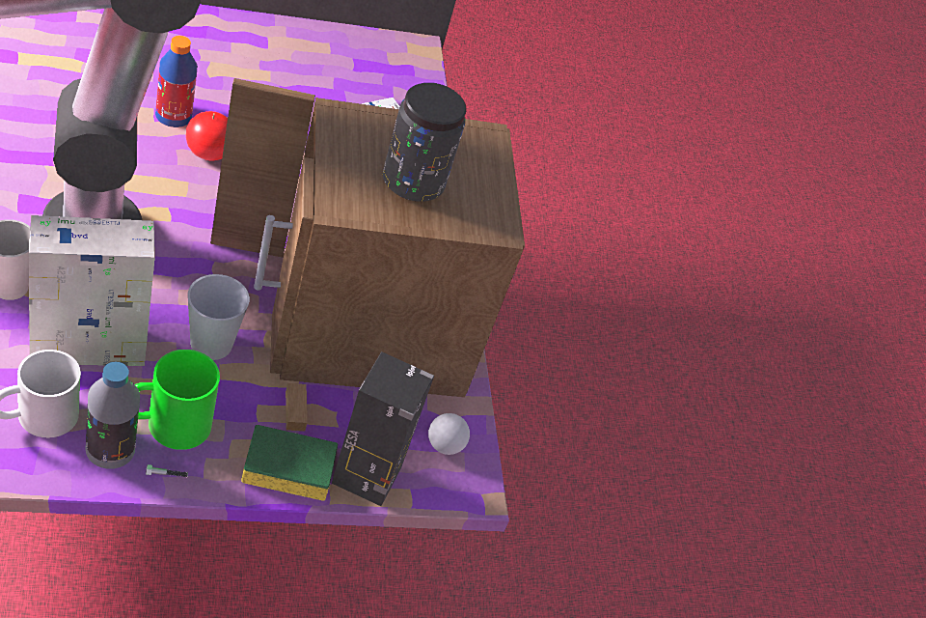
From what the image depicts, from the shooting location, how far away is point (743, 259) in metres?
3.331

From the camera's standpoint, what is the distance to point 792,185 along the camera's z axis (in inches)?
140.96

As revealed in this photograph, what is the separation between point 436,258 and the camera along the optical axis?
1.670 meters

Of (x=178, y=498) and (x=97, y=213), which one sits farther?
(x=97, y=213)

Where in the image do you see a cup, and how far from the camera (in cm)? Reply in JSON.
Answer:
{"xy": [215, 304], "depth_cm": 183.4}

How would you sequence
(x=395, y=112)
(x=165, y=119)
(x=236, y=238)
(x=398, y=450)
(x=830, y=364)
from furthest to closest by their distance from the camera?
(x=830, y=364)
(x=165, y=119)
(x=236, y=238)
(x=395, y=112)
(x=398, y=450)

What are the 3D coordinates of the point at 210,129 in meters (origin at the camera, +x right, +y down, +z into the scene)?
(-0.392, -0.278, 2.036)

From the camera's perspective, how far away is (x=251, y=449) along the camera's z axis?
5.598 feet

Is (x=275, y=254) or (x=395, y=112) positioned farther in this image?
(x=275, y=254)

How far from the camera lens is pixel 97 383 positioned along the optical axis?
1.599 metres

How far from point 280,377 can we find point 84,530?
778 millimetres

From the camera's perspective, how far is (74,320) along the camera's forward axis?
1.701 meters

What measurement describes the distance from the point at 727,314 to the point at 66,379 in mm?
1880

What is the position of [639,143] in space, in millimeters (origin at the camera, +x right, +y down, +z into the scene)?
(475, -447, 3542)

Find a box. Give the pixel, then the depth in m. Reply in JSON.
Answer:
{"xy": [91, 288], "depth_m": 1.660}

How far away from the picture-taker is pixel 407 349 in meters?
1.803

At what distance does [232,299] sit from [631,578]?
3.826 feet

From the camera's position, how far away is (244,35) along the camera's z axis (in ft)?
7.598

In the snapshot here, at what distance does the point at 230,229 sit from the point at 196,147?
182mm
